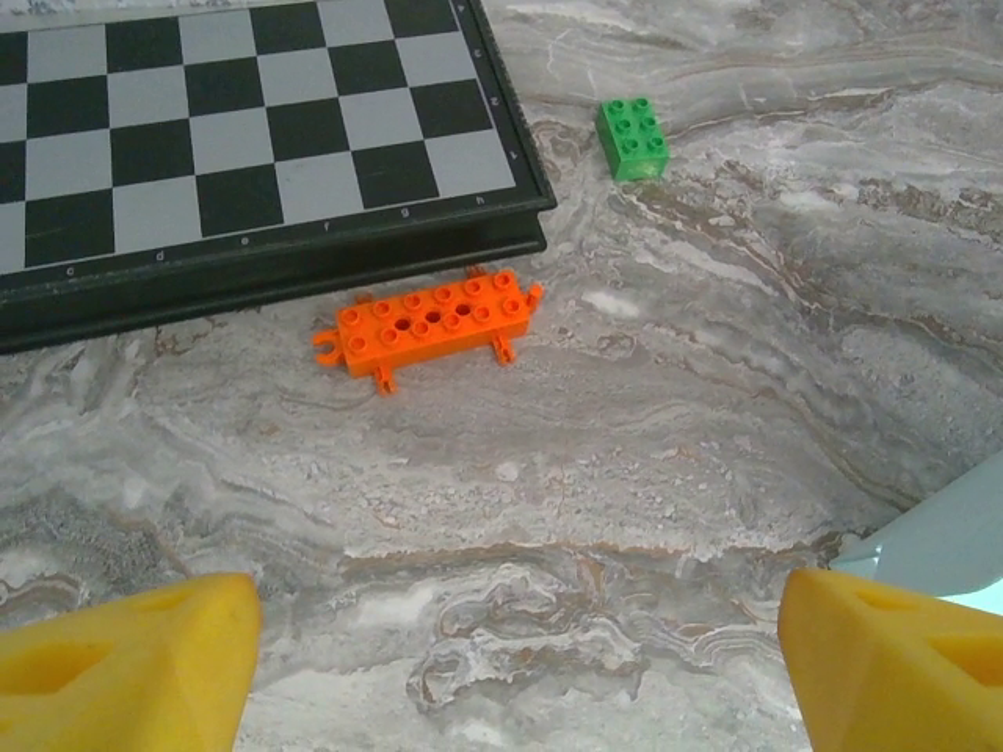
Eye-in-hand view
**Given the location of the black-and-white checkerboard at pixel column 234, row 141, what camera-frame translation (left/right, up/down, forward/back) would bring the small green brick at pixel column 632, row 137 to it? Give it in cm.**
22.1 cm to the left; 2.2 cm down; 5.1 cm back

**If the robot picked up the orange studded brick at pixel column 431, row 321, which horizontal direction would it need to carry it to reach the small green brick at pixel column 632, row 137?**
right

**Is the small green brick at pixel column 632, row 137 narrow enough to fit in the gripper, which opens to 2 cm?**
nope

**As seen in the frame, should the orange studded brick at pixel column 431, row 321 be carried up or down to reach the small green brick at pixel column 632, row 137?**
up

